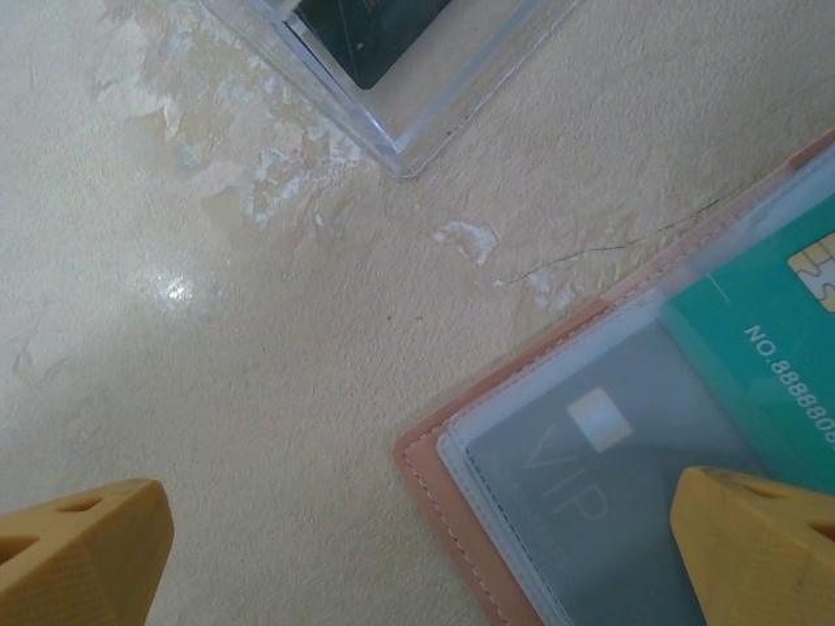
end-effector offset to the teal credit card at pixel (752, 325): right: 6 centimeters, up: 3 centimeters and forward: 1 centimeter
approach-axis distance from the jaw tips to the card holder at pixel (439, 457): 2 centimeters
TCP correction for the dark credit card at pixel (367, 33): left: 1 centimeter and up: 8 centimeters
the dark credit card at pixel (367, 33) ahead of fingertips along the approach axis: 6 centimeters
